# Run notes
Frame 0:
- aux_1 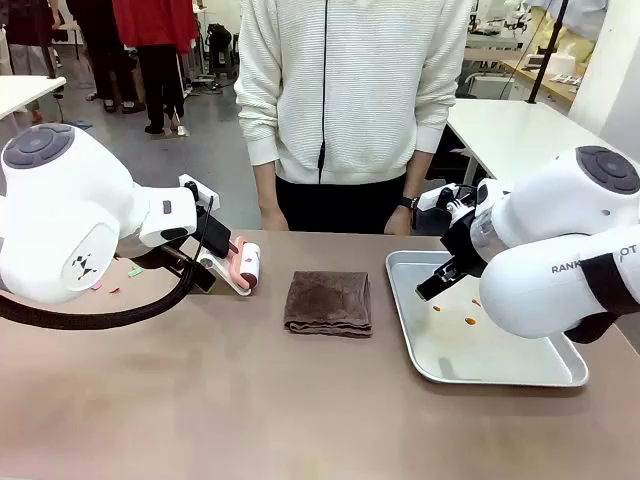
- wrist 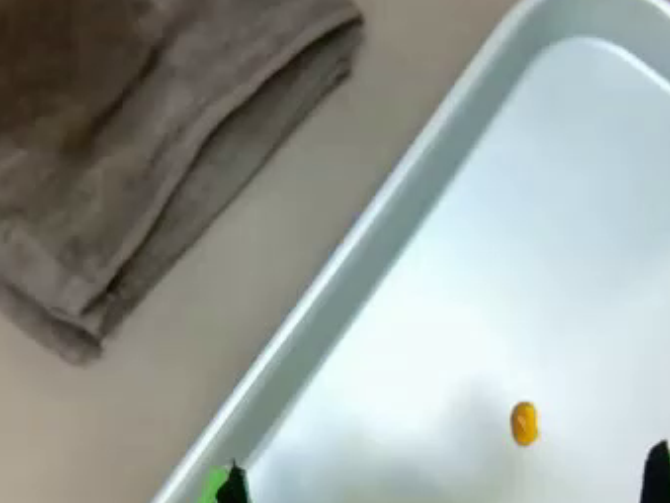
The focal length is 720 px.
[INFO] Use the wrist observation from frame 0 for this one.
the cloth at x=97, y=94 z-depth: 9.8 inches.
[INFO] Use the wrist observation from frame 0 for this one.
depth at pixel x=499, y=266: 9.9 inches.
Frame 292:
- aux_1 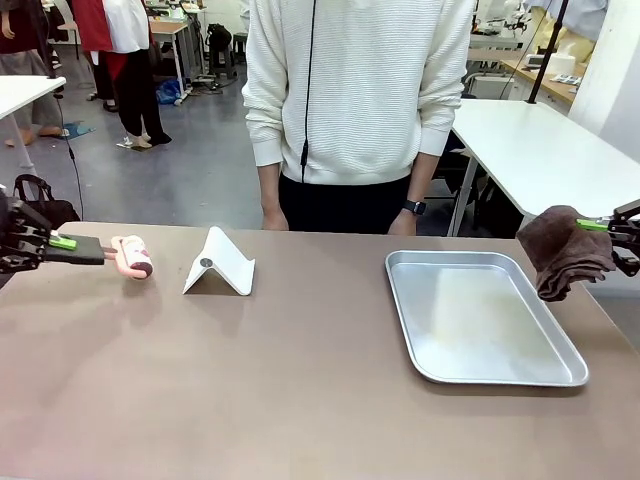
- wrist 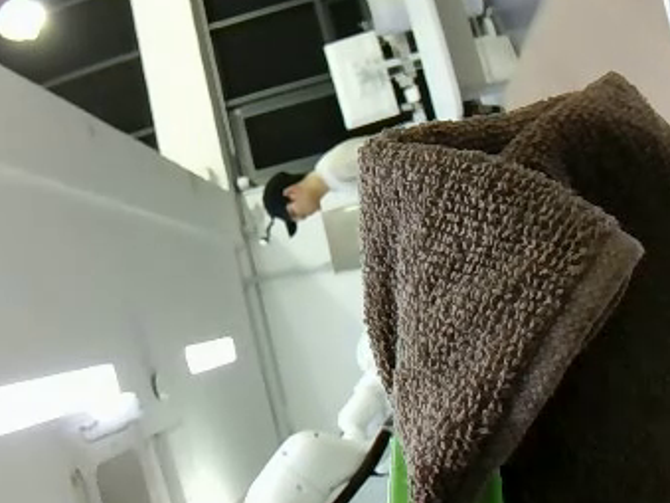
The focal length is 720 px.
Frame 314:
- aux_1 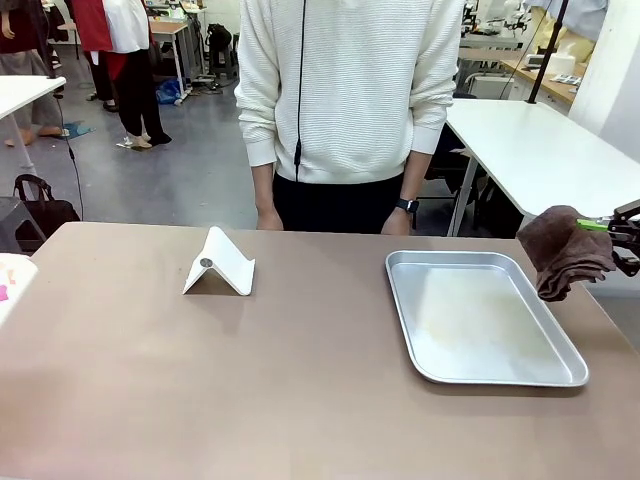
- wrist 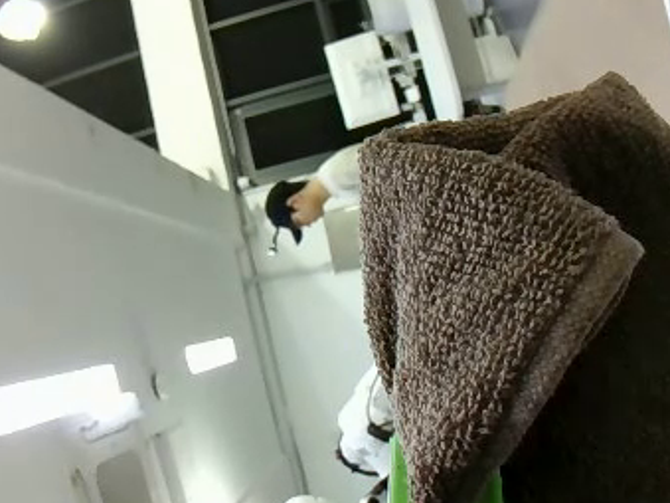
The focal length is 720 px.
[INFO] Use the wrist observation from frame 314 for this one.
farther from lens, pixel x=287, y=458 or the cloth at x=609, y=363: Pixel x=287, y=458.
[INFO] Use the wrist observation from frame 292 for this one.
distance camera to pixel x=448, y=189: 4.8 inches.
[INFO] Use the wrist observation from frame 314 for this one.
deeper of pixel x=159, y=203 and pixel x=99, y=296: Pixel x=159, y=203.
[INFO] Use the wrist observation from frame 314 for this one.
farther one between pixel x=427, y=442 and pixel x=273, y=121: Pixel x=273, y=121.
